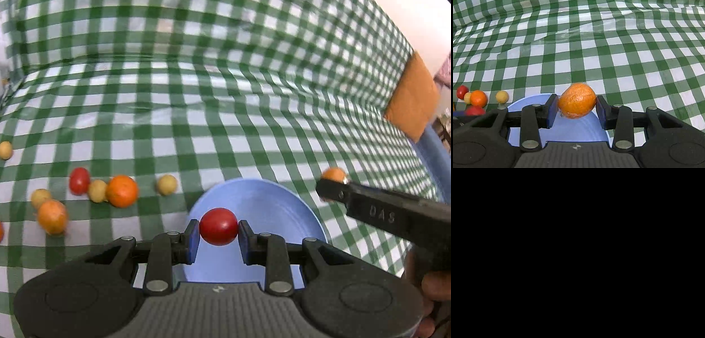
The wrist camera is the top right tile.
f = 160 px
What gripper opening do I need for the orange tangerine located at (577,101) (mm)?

36mm

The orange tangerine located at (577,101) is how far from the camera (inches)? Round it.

5in

